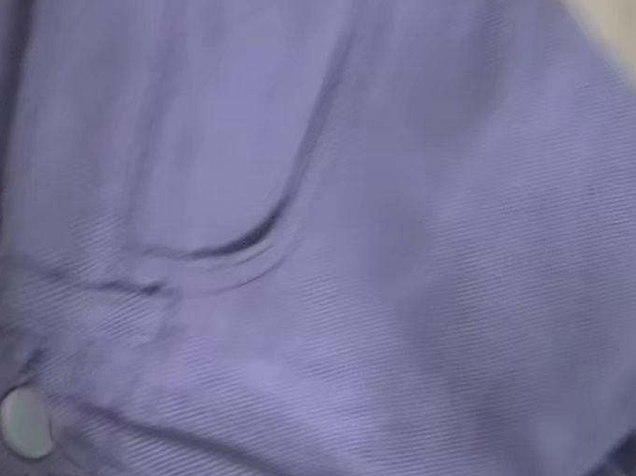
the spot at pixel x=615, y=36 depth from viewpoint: 287 millimeters.
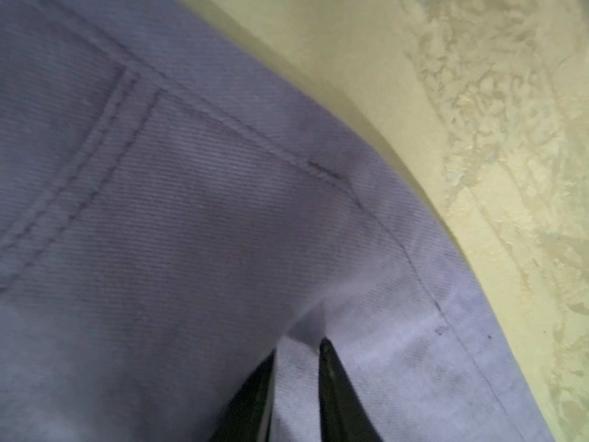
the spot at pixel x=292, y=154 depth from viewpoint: 87 millimeters.
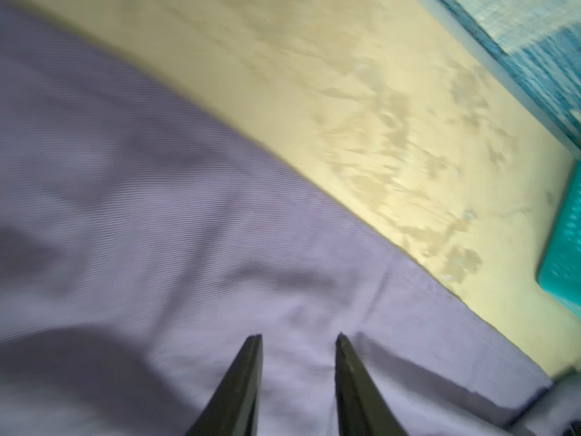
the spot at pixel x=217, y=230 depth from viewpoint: 173 millimeters.
